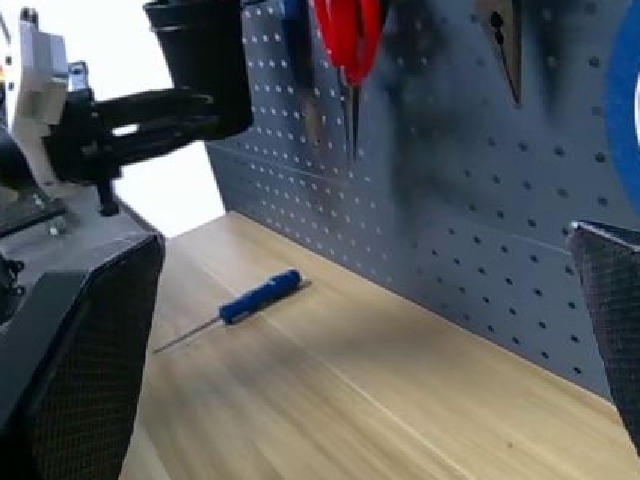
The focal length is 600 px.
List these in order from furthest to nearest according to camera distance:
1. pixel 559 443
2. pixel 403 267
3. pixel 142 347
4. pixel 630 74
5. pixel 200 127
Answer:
pixel 403 267, pixel 200 127, pixel 559 443, pixel 630 74, pixel 142 347

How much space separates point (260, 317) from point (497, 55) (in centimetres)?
35.7

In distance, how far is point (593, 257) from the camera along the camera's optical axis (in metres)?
0.096

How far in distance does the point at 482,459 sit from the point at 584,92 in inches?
8.50

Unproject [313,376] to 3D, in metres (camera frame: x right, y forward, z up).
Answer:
(-0.006, 0.471, -0.107)

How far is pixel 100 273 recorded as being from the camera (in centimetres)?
7.7

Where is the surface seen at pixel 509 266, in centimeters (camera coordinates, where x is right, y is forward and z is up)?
(12.2, 38.6, -1.7)

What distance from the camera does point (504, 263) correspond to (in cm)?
38.9

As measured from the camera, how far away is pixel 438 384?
1.389ft

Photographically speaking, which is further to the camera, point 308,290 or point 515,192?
point 308,290

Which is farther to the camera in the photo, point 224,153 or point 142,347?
point 224,153

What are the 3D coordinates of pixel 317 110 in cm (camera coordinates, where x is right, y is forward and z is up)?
(-0.2, 51.0, 11.2)

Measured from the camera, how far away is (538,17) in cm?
28.6

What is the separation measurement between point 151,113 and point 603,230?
1.184 feet

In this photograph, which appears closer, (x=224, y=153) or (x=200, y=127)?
(x=200, y=127)

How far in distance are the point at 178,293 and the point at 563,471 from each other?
17.59 inches

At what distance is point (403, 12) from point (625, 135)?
18.5 cm

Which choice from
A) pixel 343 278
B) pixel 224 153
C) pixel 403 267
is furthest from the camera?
pixel 224 153

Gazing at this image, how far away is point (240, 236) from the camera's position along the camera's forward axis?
756 mm

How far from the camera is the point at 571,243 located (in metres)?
0.105

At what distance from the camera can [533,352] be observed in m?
0.405

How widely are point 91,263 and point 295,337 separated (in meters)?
0.453

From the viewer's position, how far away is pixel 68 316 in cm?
6.9
